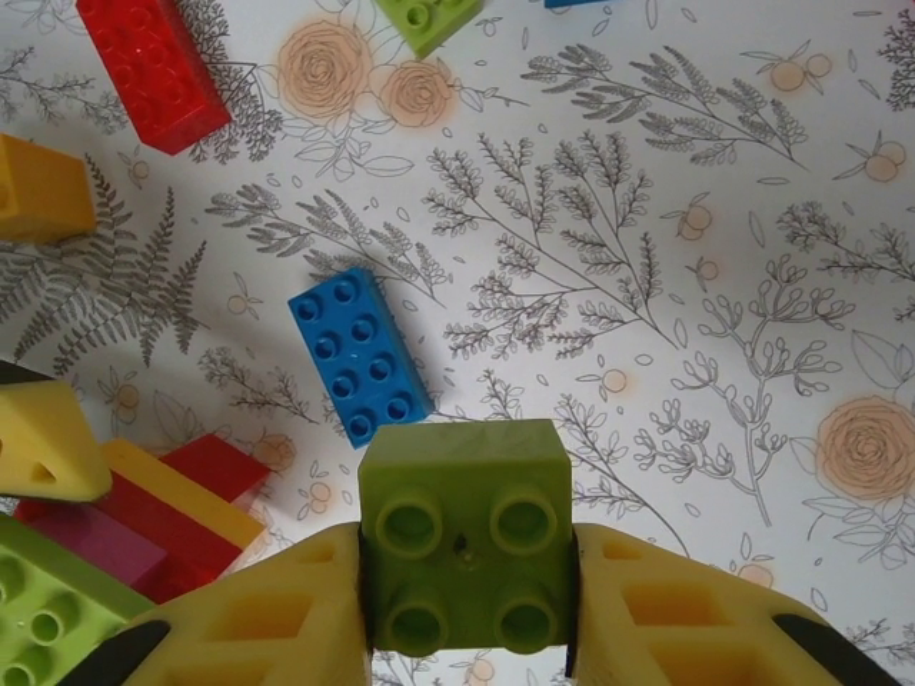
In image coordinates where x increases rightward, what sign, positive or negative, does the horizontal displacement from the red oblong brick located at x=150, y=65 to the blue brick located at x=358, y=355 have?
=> Positive.
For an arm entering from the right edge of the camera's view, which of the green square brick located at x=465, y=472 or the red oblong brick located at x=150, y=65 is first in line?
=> The green square brick.
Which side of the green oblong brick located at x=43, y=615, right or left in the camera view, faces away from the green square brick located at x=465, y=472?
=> Left.
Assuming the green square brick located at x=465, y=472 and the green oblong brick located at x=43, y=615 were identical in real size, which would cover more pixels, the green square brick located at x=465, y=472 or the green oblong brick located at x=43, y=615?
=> The green square brick.
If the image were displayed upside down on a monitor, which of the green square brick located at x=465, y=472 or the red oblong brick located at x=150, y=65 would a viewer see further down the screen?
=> The red oblong brick.
